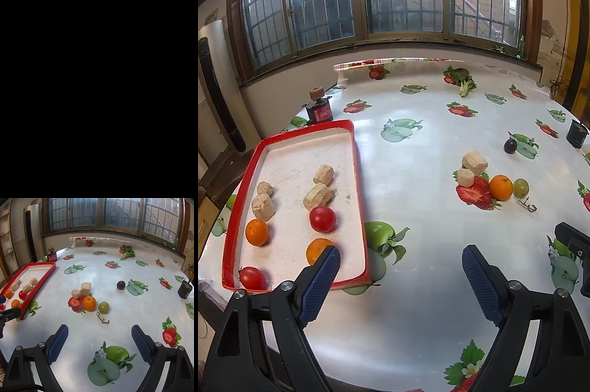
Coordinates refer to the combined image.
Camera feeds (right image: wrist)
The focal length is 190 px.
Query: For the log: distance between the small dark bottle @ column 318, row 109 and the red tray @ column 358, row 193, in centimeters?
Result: That's roughly 27.3 centimeters.
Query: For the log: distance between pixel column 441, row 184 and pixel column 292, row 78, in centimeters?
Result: That's roughly 172.5 centimeters.
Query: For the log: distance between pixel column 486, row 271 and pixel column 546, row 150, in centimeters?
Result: That's roughly 38.8 centimeters.
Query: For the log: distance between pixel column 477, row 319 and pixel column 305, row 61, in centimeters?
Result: That's roughly 179.0 centimeters.
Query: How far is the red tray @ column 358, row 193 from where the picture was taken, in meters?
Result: Its depth is about 0.218 meters.
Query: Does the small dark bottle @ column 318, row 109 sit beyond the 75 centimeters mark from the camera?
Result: No
